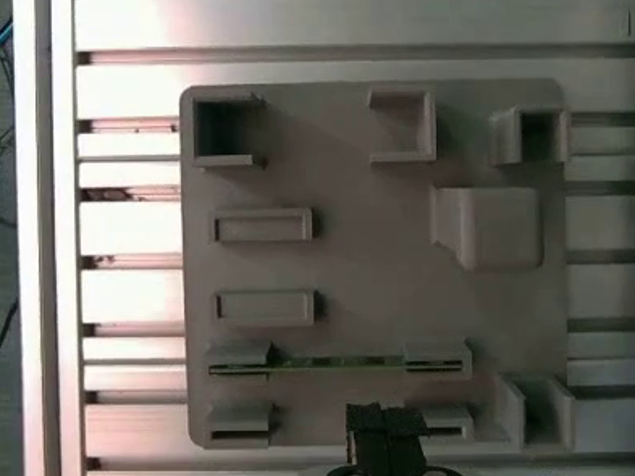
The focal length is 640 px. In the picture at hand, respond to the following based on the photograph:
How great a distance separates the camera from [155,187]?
0.378 meters

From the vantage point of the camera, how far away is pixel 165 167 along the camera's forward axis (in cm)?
37.4

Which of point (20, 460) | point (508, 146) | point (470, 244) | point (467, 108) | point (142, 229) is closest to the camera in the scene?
point (470, 244)

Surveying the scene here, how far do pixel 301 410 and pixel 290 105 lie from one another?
0.174 meters

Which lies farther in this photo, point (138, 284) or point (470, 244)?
point (138, 284)

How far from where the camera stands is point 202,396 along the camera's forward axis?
0.375 metres

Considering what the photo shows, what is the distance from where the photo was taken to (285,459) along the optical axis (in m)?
0.386

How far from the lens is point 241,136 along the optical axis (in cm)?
36.2

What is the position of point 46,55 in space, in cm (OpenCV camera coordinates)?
(-15.9, -10.7, 37.4)

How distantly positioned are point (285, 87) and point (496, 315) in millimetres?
176

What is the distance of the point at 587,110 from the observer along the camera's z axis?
0.357 m

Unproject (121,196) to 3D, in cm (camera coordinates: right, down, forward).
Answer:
(-11.5, -2.5, 38.0)

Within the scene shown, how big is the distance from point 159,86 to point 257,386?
0.596ft

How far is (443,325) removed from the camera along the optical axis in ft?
1.201

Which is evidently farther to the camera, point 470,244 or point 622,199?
point 622,199

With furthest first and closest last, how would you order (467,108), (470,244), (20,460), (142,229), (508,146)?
(20,460) → (142,229) → (467,108) → (508,146) → (470,244)

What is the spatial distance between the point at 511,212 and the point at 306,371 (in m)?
0.187

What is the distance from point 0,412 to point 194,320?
42.67 inches

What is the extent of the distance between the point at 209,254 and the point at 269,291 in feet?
0.131

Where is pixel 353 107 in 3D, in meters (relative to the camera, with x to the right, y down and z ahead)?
(0.020, -0.074, 0.356)

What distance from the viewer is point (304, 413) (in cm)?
37.4

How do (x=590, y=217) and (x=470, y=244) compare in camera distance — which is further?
(x=590, y=217)

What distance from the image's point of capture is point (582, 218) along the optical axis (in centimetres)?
36.4
